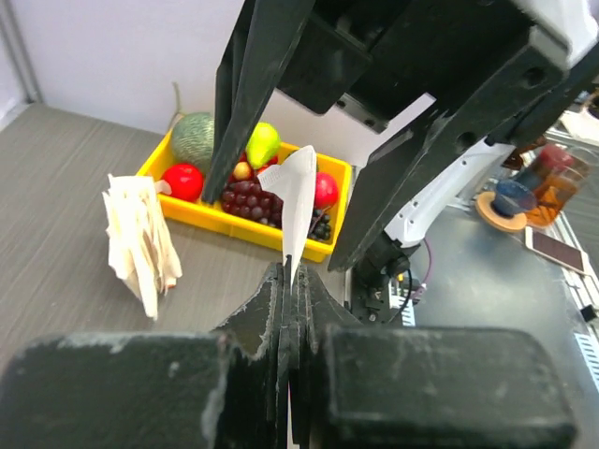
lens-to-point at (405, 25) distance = 14.2 centimeters.
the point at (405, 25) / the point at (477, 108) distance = 4.3 centimeters.
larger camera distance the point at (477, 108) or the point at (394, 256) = The point at (394, 256).
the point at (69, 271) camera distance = 56.2 centimeters.
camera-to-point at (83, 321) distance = 52.0 centimeters.
